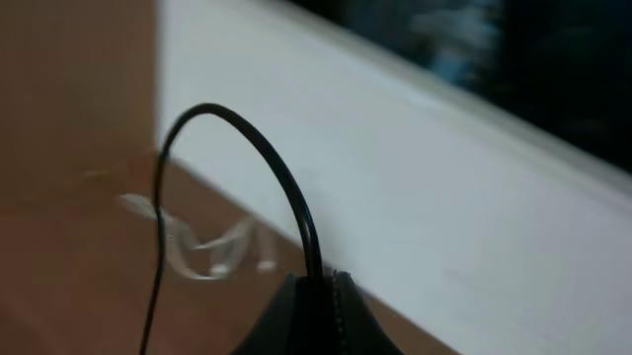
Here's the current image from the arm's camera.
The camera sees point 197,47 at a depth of 56.7 centimeters.
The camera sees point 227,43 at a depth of 53.4 centimeters.
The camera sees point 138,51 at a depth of 55.7 centimeters.
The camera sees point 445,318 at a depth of 53.2 centimeters.
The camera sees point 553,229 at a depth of 39.9 centimeters.
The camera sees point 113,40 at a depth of 51.2 centimeters.
